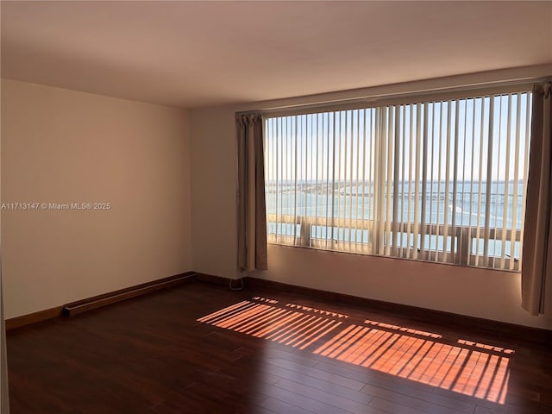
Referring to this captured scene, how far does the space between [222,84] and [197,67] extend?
25.5 inches

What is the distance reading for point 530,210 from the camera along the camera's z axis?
3.48m

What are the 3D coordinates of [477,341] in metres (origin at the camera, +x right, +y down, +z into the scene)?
(1.78, 1.19, 3.58)

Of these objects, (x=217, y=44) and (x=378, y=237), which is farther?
(x=378, y=237)

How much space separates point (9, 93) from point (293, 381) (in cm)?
362

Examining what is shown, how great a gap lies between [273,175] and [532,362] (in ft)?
10.7

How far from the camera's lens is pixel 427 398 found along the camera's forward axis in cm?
268

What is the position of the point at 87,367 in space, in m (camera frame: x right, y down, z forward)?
(-1.45, 1.24, 3.12)

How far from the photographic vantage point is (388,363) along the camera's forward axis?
3.19 meters

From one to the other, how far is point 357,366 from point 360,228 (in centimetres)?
170

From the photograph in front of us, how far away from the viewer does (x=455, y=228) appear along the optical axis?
3.90m

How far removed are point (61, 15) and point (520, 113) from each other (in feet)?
11.8

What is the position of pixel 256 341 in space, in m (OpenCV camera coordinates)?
(-0.17, 1.20, 3.60)

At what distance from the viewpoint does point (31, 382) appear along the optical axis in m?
2.88

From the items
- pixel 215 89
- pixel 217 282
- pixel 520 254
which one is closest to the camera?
pixel 520 254

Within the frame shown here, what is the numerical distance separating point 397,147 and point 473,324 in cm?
189

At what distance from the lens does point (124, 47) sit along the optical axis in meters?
2.90

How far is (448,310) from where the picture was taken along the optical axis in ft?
13.2

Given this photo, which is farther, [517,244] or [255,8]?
[517,244]

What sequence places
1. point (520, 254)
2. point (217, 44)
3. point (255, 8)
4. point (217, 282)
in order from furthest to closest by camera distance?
point (217, 282) → point (520, 254) → point (217, 44) → point (255, 8)

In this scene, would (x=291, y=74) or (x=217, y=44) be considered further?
(x=291, y=74)

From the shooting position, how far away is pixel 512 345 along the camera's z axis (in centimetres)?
351

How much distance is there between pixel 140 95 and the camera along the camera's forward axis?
4617 millimetres
